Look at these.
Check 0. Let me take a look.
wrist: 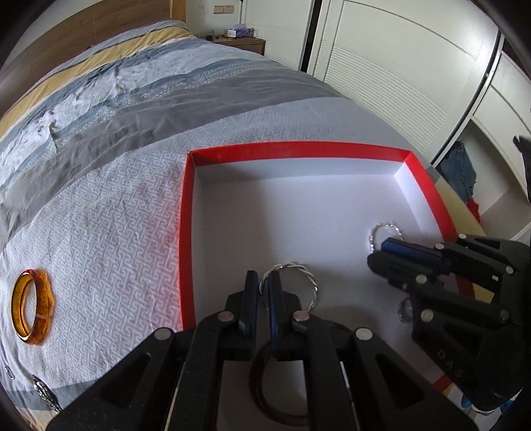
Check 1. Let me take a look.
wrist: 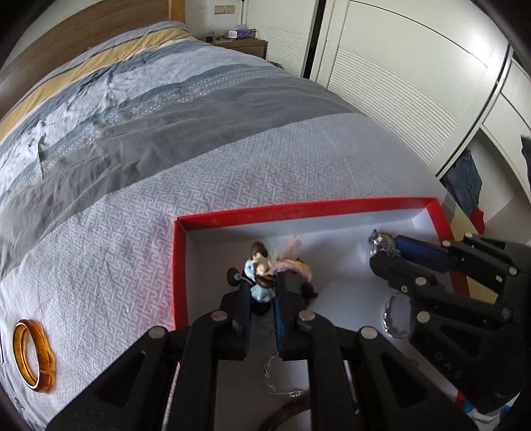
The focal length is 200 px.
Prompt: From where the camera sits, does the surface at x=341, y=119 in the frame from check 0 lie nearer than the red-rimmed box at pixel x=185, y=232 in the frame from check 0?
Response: No

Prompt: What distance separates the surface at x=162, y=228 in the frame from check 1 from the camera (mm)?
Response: The surface at x=162, y=228 in the frame from check 1 lies at roughly 132 millimetres from the camera.

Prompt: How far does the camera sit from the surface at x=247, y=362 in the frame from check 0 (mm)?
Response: The surface at x=247, y=362 in the frame from check 0 appears at a camera distance of 99 millimetres.

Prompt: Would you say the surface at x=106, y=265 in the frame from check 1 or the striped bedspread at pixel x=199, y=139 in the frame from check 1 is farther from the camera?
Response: Ranking the surface at x=106, y=265 in the frame from check 1 and the striped bedspread at pixel x=199, y=139 in the frame from check 1 by depth, the farther comes out as the striped bedspread at pixel x=199, y=139 in the frame from check 1.

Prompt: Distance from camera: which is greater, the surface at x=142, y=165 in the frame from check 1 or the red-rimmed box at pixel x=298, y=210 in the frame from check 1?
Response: Of the surface at x=142, y=165 in the frame from check 1 and the red-rimmed box at pixel x=298, y=210 in the frame from check 1, the one sitting further away is the surface at x=142, y=165 in the frame from check 1.

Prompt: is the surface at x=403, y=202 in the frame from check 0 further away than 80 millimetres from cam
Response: Yes

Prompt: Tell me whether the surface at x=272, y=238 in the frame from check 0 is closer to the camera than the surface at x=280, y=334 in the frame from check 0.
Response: No

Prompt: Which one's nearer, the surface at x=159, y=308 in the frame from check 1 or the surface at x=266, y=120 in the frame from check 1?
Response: Comparing the surface at x=159, y=308 in the frame from check 1 and the surface at x=266, y=120 in the frame from check 1, the smaller distance from the camera belongs to the surface at x=159, y=308 in the frame from check 1.

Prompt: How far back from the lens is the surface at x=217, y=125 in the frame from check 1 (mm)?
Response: As far as I can tell, the surface at x=217, y=125 in the frame from check 1 is 201 millimetres from the camera.

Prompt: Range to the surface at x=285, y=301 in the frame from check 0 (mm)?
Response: The depth at the surface at x=285, y=301 in the frame from check 0 is 91 millimetres.

